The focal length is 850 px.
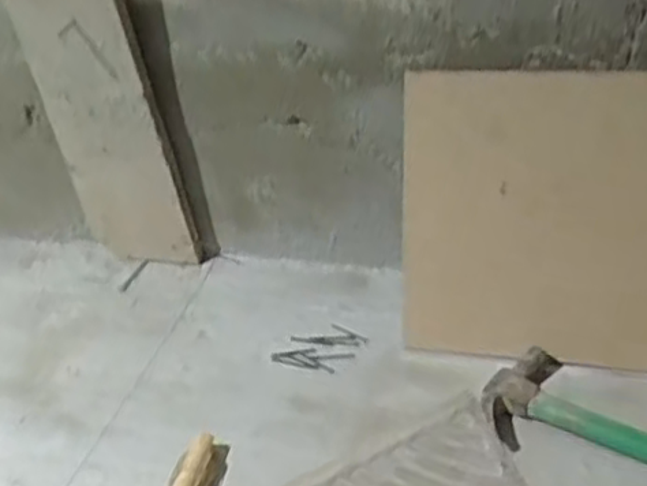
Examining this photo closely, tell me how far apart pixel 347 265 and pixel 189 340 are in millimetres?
212

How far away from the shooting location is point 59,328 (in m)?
1.057

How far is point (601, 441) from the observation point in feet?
2.572

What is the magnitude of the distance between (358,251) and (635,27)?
40.8 cm

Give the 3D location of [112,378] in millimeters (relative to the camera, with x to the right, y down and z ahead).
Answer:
(-235, 152, 955)

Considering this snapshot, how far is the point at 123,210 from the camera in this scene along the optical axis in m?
1.077

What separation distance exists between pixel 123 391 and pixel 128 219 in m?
0.246

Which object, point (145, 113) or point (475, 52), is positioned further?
point (145, 113)

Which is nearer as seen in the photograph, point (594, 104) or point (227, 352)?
point (594, 104)

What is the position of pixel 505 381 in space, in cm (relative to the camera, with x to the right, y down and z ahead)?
(17.9, 13.6, 83.0)

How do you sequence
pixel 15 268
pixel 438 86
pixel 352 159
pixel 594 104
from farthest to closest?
pixel 15 268 → pixel 352 159 → pixel 438 86 → pixel 594 104

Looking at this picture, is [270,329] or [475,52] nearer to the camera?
[475,52]

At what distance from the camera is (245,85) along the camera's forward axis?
0.944 meters

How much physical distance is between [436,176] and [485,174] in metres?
0.059

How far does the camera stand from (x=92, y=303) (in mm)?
1099

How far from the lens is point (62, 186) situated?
111.0 cm

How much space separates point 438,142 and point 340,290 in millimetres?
234

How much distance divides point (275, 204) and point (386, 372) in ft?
0.871

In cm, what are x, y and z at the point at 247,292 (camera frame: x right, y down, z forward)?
(-9.4, 6.2, 106.3)

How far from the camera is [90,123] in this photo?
100.9 centimetres

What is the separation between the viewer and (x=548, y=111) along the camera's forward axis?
78.1 centimetres

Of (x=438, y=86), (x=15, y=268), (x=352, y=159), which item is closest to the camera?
(x=438, y=86)

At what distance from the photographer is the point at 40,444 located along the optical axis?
0.890 metres
